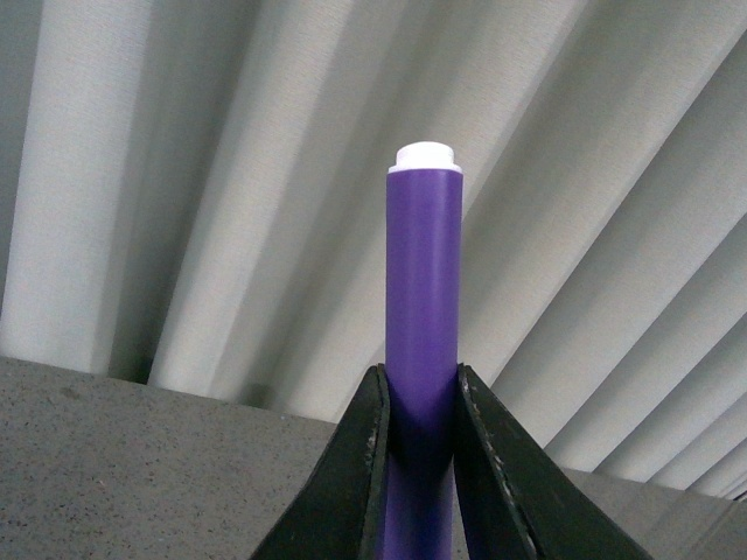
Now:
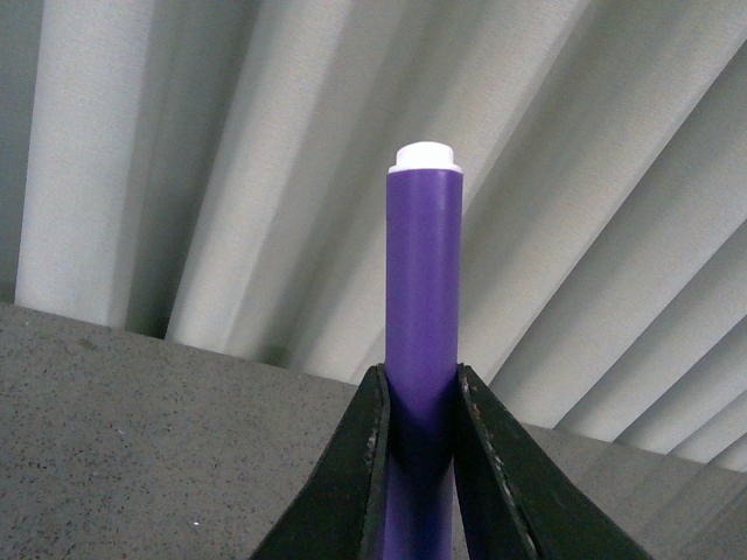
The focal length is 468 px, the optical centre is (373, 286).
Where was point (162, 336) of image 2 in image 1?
[145, 381]
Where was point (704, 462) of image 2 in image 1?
[683, 489]
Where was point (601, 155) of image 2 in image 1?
[569, 203]
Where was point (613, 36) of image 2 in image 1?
[576, 94]
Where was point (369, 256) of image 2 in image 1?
[349, 299]
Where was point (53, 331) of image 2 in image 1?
[35, 381]
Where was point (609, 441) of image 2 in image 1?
[590, 471]
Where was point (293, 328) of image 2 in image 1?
[276, 368]
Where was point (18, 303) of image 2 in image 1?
[1, 353]
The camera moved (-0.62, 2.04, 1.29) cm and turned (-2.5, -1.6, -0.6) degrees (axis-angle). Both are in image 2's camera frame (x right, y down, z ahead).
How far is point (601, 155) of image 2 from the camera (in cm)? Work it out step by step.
In image 1: (569, 203)
Lens distortion: small
With the camera's turn undone = (569, 203) rotated by (2.5, 1.6, 0.6) degrees = (587, 183)
Shift in y = 183 − 155 = 28 px
Pixels from centre = 183 − 286 = -103 px
Depth = (focal length × move down − pixels from centre × move ahead) / shift = (468 × 2.04 − (-103) × 1.29) / 28 = (954.72 − (-132.87)) / 28 = 1087.59 / 28 = 38.8 cm
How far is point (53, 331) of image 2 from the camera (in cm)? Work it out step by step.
In image 1: (35, 381)
Lens distortion: small
With the camera's turn undone = (35, 381) rotated by (2.5, 1.6, 0.6) degrees = (56, 355)
Shift in y = 355 − 331 = 24 px
Pixels from centre = 355 − 286 = 69 px
Depth = (focal length × move down − pixels from centre × move ahead) / shift = (468 × 2.04 − 69 × 1.29) / 24 = (954.72 − 89.01) / 24 = 865.71 / 24 = 36.1 cm
